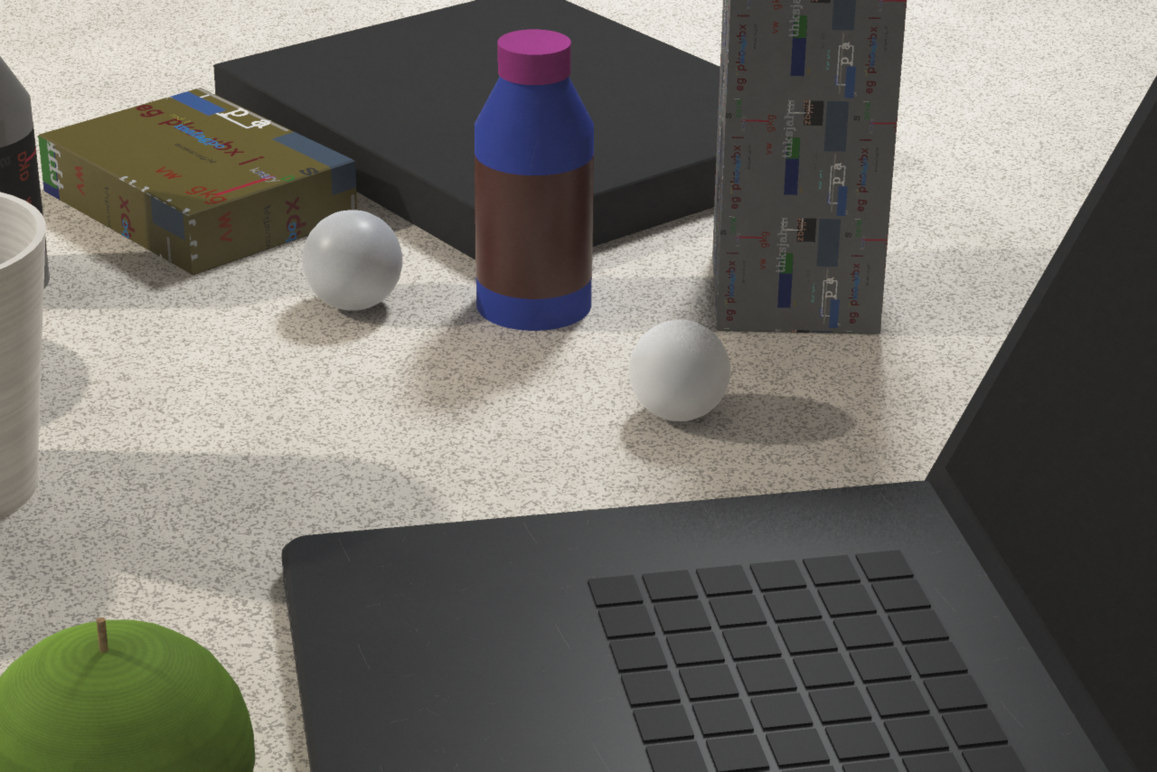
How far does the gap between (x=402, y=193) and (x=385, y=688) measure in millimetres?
387

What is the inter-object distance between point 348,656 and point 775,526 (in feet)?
0.546

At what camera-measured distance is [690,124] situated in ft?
3.715

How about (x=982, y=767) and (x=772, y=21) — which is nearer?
(x=982, y=767)

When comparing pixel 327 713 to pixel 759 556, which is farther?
pixel 759 556

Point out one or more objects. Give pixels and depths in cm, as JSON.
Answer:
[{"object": "bottle", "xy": [533, 189], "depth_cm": 96.5}]

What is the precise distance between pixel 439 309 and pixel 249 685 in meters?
0.280

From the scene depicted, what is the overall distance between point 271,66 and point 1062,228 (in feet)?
1.326

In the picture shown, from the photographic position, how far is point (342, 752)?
71.9 centimetres

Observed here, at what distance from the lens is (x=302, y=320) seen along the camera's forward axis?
1.002m

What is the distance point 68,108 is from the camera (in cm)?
121.2

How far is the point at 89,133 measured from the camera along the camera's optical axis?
3.625ft

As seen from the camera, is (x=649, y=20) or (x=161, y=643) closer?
(x=161, y=643)

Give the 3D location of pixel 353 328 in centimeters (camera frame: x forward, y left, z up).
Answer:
(99.6, 9.5, 2.4)

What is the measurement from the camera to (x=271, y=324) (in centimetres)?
99.8

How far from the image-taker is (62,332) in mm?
990

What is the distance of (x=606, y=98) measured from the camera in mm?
1161

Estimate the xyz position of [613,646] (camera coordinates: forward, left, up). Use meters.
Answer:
(0.768, -0.011, -0.085)
